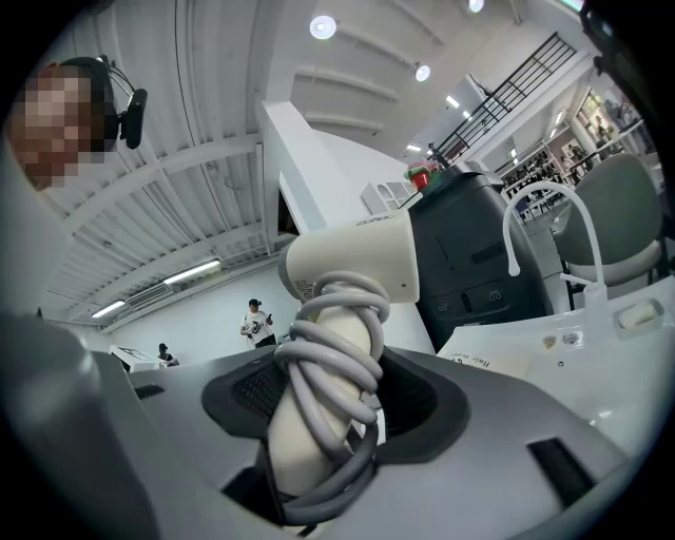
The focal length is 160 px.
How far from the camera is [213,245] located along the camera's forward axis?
2.463 metres

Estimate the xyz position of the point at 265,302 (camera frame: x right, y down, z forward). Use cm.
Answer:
(-174.6, 85.7, 372.8)

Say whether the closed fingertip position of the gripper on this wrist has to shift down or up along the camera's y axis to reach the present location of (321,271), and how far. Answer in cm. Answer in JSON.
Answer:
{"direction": "up", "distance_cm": 5.0}

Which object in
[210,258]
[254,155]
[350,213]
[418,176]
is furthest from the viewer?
[210,258]

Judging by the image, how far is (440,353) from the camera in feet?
1.393

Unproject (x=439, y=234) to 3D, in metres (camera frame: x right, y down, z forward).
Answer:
(0.414, -0.132, 0.563)

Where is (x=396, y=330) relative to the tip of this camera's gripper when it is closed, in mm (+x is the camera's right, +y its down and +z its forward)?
(263, 214, 519)

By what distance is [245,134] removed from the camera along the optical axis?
49.39 inches

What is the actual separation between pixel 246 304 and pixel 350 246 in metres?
4.191

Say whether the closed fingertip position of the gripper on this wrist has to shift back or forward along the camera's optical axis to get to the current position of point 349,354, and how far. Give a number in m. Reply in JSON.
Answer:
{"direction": "back", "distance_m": 0.037}

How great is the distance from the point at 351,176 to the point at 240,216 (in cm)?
196.1

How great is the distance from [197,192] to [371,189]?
2.290 metres

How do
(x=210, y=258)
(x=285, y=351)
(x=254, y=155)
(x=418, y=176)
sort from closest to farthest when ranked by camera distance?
(x=285, y=351), (x=418, y=176), (x=254, y=155), (x=210, y=258)

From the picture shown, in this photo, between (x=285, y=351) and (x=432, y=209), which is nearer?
(x=285, y=351)

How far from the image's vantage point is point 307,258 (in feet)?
0.369

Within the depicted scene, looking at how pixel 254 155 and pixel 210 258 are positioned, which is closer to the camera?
pixel 254 155

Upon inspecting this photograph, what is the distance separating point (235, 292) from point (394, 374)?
4.350m

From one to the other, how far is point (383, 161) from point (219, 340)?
5276mm

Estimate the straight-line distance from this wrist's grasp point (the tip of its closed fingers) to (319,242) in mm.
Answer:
72

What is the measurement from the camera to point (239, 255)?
3.441 metres

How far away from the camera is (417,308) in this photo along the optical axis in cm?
70.0

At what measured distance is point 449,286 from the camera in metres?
0.580

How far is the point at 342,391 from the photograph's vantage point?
0.060 metres

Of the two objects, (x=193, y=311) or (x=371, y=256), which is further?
(x=193, y=311)

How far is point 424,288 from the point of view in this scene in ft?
2.293

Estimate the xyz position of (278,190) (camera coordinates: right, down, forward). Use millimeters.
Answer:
(-790, -1084, 2033)

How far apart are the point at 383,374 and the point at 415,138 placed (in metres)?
6.998
